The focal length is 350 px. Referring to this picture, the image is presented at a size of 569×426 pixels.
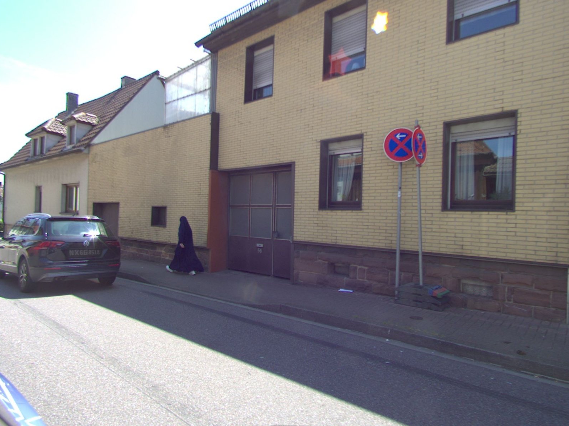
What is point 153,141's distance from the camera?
11.8 metres

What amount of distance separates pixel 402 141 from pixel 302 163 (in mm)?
2379

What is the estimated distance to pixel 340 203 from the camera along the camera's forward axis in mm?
7551

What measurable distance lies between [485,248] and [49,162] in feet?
63.1

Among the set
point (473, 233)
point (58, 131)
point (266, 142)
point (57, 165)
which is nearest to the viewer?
point (473, 233)

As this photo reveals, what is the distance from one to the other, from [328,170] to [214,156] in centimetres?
367

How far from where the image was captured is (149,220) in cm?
1189

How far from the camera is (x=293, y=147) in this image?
8.07 metres

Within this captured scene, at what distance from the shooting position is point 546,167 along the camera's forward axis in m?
4.95

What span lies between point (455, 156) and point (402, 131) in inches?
37.9

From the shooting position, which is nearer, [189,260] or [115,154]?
[189,260]

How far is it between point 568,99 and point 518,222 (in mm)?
1731

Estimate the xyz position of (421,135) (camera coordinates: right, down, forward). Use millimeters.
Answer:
(2264, -1240, 5835)

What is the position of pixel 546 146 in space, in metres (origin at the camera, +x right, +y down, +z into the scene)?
(3.69, -0.92, 4.97)

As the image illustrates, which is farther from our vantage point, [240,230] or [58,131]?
[58,131]

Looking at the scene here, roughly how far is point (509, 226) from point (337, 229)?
300cm

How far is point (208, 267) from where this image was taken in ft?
32.2

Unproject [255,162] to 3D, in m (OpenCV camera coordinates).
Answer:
(-0.73, -1.25, 8.95)

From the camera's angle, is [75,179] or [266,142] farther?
[75,179]

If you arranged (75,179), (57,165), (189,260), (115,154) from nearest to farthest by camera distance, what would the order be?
(189,260), (115,154), (75,179), (57,165)

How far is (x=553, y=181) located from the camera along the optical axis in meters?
4.87

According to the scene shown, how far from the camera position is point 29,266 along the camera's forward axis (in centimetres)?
710

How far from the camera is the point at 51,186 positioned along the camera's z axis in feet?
59.0
